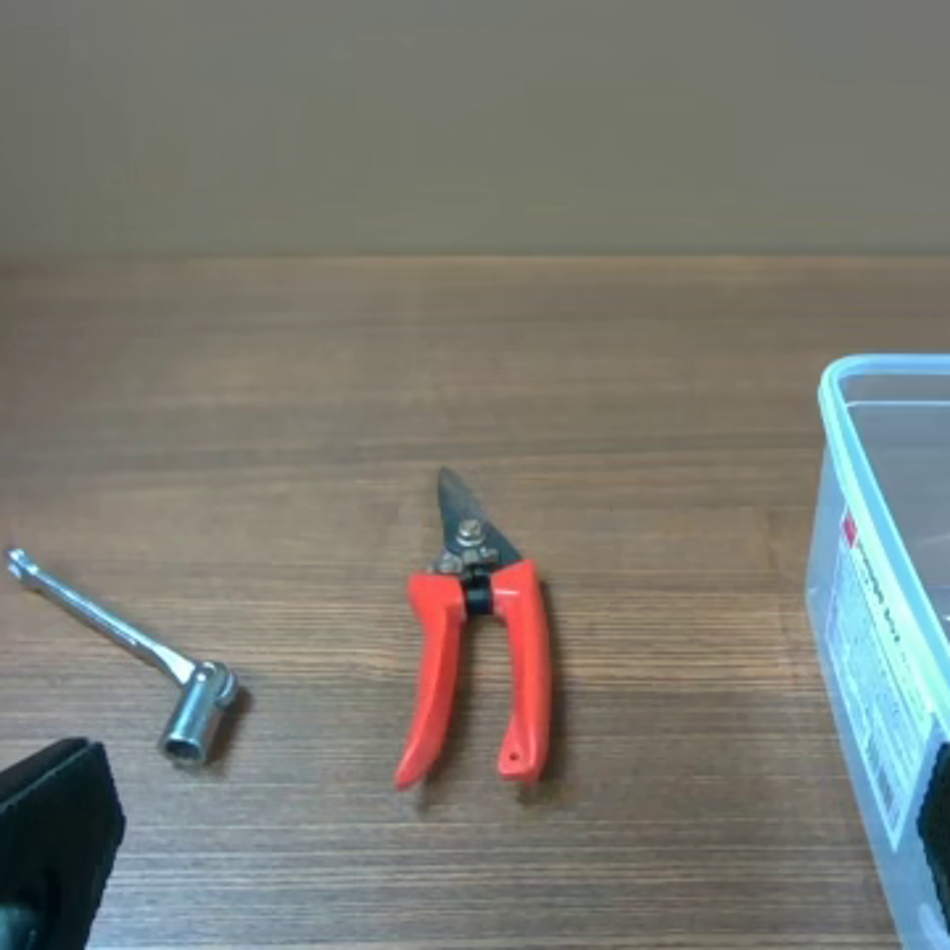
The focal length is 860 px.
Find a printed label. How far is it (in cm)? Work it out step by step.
Pixel: (885, 697)
Edge pixels: (842, 519), (911, 796)
Apparent span = √((911 - 842)² + (796 - 519)²) = 285 px
Physical span ≈ 7.5 cm
Depth = focal length × physical span / apparent span = 860 × 7.5 / 285 = 22.6 cm
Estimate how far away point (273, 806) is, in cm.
27.2
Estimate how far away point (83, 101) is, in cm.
57.6
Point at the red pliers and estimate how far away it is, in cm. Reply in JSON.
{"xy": [481, 581], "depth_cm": 33.8}
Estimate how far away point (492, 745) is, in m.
0.288
